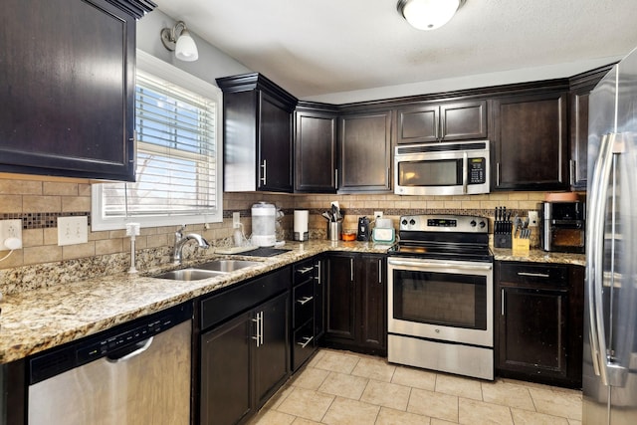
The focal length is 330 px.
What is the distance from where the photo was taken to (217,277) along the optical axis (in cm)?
176

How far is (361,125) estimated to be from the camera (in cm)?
327

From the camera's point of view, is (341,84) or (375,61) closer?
(375,61)

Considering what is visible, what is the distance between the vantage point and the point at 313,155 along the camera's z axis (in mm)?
3260

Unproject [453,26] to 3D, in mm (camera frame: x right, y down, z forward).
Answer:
(925, -1276, 2293)

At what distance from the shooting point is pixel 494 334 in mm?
2527

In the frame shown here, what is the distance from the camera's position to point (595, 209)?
1422 millimetres

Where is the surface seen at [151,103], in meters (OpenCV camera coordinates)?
(-1.02, -0.67, 2.05)

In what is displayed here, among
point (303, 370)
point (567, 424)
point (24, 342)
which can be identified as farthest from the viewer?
point (303, 370)

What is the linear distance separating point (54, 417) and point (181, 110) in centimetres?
185

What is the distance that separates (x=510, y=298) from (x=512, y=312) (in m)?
0.10

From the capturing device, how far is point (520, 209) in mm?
3016

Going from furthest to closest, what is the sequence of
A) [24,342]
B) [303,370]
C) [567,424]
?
1. [303,370]
2. [567,424]
3. [24,342]

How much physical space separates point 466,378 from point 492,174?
5.44 ft

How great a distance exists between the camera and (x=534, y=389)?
2410mm

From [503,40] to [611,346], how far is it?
7.06 ft

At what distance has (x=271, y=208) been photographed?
9.77ft

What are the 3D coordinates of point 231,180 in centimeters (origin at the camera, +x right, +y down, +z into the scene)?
(-69, -25, 265)

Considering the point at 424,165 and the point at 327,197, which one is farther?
the point at 327,197

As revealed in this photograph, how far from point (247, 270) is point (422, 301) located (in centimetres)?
152

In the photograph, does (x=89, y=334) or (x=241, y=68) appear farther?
(x=241, y=68)

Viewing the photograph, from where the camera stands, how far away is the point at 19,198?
4.63 ft

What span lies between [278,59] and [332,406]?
2.69 m
